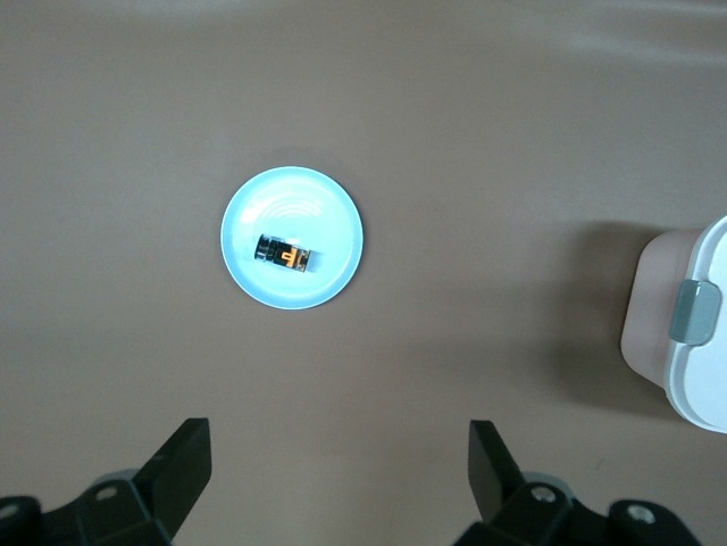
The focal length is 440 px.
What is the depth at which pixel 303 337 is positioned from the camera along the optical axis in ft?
1.979

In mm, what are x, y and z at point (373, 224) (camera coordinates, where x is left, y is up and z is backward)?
(-8, 71, -590)

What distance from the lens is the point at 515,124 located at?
578 millimetres

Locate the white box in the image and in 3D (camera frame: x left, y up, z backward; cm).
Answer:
(695, 375), at (-33.7, -10.0, -44.8)

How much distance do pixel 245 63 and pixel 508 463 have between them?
596 millimetres

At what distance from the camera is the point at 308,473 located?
61.8 centimetres

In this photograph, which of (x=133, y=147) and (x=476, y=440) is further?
(x=133, y=147)

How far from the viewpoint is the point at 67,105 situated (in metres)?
0.580

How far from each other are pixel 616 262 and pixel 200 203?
1.858 feet

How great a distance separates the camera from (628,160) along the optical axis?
0.581 meters

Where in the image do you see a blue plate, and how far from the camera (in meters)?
(327, 212), 0.584 meters

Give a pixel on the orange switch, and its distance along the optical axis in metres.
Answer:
(286, 255), 0.556 metres

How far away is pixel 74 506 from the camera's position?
102mm

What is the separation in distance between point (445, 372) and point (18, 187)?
2.070 feet

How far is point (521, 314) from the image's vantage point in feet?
1.963

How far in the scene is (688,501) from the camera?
0.619 m

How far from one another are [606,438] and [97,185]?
78.1cm

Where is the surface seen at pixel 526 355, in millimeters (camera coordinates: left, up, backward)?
(-219, -106, -603)

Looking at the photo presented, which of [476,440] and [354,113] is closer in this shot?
[476,440]
